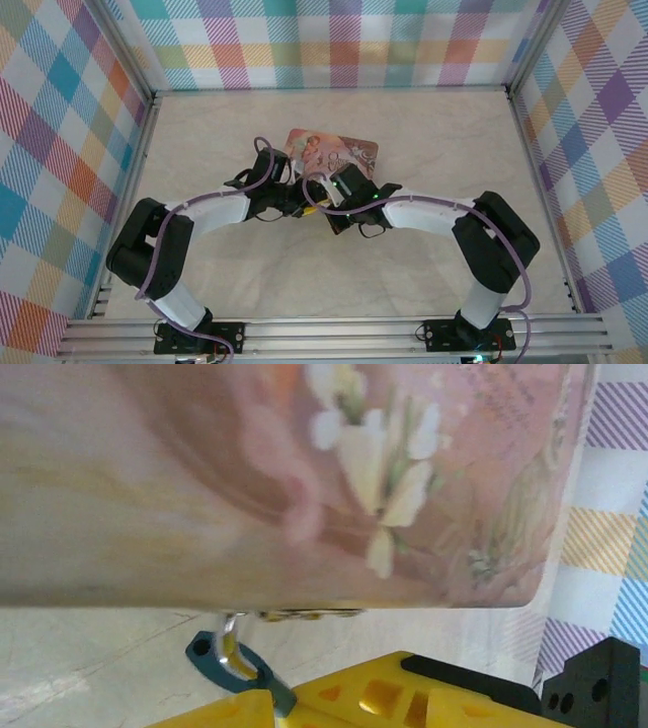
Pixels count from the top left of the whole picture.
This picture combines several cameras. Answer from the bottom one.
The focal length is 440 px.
What's the along-axis gap between the gripper tips and the black block at pixel (602,685)?
Answer: 22 mm.
How far to the left or right of where the gripper is pointing is the black block at pixel (602,685)?
Answer: Right by 70 mm.
